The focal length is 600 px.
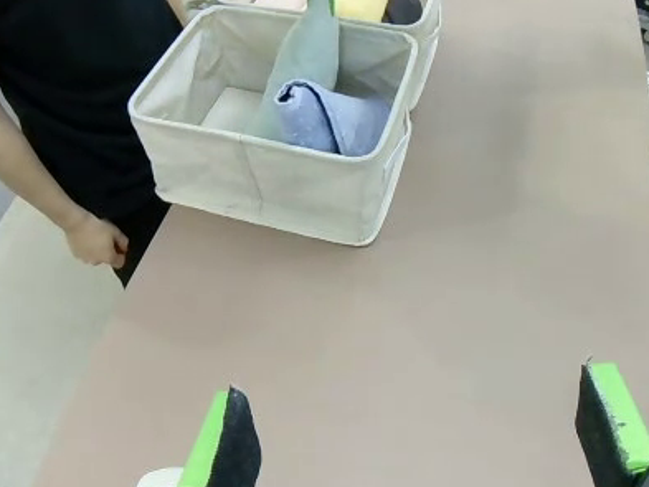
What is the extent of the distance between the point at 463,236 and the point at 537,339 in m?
0.148

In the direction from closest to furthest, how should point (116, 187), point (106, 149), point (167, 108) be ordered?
point (167, 108), point (106, 149), point (116, 187)

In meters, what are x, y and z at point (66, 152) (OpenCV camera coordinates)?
(-0.372, -0.128, 0.801)

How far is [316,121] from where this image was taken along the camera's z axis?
0.571 m

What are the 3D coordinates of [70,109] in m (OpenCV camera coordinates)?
(-0.346, -0.178, 0.748)

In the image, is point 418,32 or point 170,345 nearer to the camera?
point 170,345

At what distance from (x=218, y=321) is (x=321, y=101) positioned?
250 millimetres

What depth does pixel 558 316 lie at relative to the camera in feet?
2.016

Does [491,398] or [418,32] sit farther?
[418,32]

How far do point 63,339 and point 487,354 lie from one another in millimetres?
1327

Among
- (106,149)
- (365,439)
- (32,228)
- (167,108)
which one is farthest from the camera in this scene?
(32,228)

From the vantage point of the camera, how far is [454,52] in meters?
0.866

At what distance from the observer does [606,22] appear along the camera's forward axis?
923 mm

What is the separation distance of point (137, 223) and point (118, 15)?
370mm

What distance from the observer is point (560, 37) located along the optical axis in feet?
2.936

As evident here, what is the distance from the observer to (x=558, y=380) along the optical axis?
574 mm

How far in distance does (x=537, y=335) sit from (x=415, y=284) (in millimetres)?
144

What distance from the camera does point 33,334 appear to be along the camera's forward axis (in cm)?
156.5

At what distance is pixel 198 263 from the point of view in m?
0.661

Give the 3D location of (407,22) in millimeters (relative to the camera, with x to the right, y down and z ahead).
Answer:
(115, -313, 802)

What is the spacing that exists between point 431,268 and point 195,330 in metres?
0.264

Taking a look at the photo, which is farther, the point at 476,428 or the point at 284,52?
the point at 284,52

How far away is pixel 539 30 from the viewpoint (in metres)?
0.903
